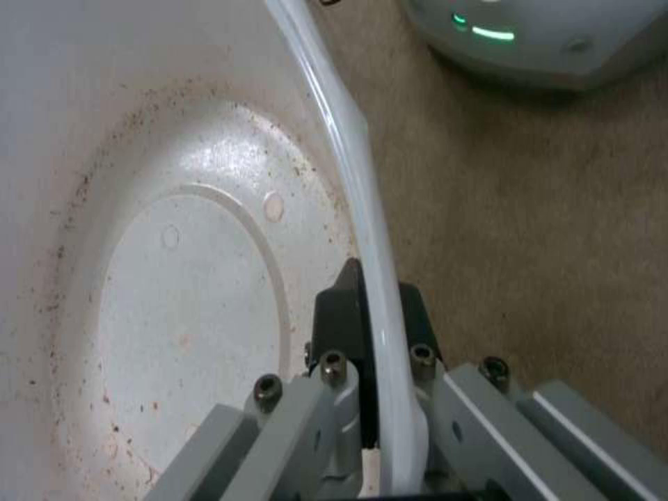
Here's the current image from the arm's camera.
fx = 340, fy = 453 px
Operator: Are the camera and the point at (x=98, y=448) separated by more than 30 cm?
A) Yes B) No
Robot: B
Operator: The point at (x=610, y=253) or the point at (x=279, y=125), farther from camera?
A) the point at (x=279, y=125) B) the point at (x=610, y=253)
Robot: B
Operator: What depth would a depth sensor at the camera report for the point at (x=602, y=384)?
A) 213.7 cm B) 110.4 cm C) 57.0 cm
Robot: C
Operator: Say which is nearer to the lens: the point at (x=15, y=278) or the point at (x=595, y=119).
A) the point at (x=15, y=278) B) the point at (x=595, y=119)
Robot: A
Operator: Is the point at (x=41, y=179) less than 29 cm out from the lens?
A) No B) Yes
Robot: B
